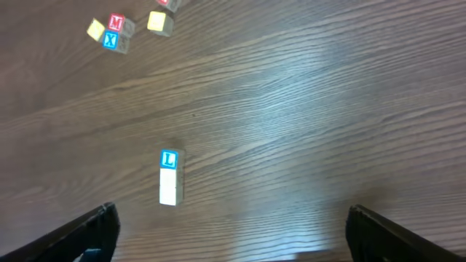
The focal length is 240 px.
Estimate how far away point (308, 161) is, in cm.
36.1
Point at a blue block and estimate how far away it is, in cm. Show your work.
Location: (169, 156)
Endpoints: (168, 168), (170, 151)
Span in the image = sqrt((170 - 168)**2 + (168 - 151)**2) = 17 px
True span ~ 2.9 cm
Depth = focal length * true span / span in the image = 240 * 2.9 / 17 = 40.9 cm
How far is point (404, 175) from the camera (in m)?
0.32
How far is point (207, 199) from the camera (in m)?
0.41
